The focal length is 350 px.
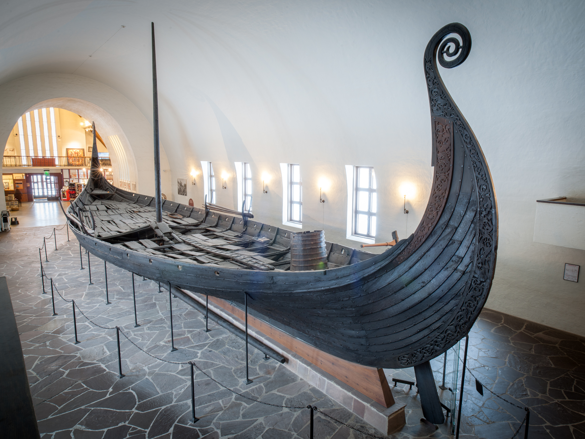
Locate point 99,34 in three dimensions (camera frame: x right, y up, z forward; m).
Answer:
(-5.61, 5.37, 10.10)

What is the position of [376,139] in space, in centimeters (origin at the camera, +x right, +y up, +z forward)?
(181, 171, 746)

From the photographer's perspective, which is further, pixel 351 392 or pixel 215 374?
pixel 215 374

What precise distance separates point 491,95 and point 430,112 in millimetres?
3520

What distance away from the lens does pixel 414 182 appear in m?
7.06

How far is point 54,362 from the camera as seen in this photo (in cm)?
477

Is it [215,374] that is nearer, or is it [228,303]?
[215,374]

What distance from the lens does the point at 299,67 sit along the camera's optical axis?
25.4 ft

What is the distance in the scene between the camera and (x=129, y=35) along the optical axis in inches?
393

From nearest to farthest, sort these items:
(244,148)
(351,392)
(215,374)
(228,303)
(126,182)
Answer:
(351,392), (215,374), (228,303), (244,148), (126,182)

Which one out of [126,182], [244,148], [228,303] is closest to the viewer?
[228,303]

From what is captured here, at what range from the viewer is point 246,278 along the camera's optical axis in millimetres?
4085

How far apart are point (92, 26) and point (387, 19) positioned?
26.7 ft

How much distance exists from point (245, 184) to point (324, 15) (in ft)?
23.7

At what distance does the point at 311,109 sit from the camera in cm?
840

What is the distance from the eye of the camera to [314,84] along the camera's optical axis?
7790 millimetres

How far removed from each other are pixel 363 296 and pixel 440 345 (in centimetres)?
75

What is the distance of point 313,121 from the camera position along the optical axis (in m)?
8.59

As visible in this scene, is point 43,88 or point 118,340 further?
point 43,88

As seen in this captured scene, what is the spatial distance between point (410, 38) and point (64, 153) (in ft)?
100

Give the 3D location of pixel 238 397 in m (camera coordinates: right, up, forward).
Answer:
(-0.64, -2.10, 4.10)

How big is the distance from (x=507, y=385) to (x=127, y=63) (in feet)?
45.0

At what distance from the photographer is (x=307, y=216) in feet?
32.3
